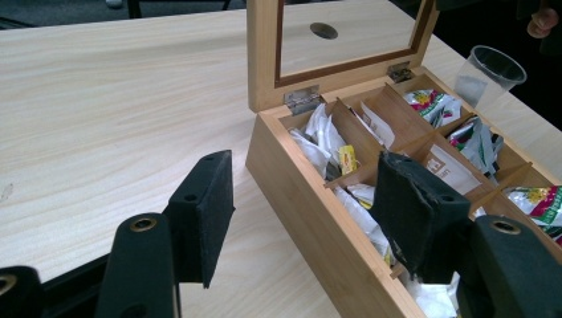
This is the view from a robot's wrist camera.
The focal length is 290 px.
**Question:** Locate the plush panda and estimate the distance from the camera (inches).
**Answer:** Not visible

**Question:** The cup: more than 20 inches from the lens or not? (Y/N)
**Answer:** N

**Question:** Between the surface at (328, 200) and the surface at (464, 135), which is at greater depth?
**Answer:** surface at (464, 135)

